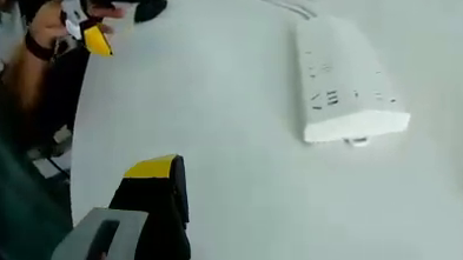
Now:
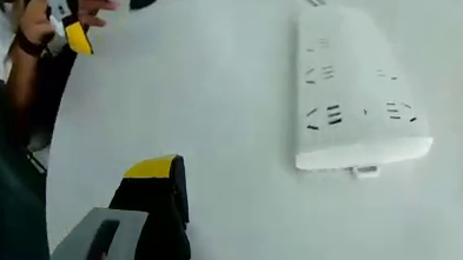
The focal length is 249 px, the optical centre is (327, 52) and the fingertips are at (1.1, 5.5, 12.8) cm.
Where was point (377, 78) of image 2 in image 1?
[365, 78]
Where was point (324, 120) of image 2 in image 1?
[319, 116]
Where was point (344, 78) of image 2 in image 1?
[336, 79]
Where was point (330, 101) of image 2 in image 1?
[324, 99]
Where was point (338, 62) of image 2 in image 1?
[331, 65]
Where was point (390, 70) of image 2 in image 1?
[376, 69]
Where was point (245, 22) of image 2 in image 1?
[246, 34]
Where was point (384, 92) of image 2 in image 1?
[371, 89]
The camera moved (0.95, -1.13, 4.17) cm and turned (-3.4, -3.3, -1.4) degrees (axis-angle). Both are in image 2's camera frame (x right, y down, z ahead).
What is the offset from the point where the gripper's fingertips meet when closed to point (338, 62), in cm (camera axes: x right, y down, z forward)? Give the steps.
Match in image 1: (331, 65)
Lens distortion: too large to triangulate
Estimated depth ≈ 20.9 cm
Right of the camera = (x − centre x) × depth ÷ focal length = (338 − 327) × 20.9 ÷ 249 = 0.9 cm
Down from the camera = (y − centre y) × depth ÷ focal length = (62 − 52) × 20.9 ÷ 249 = 0.8 cm
From the fingertips = (right, down, depth) − fingertips = (0.9, 0.8, 20.9) − (1.1, 5.5, 12.8) = (-0.2, -4.7, 8.1) cm
If I closed now, would that point be between the fingertips? no
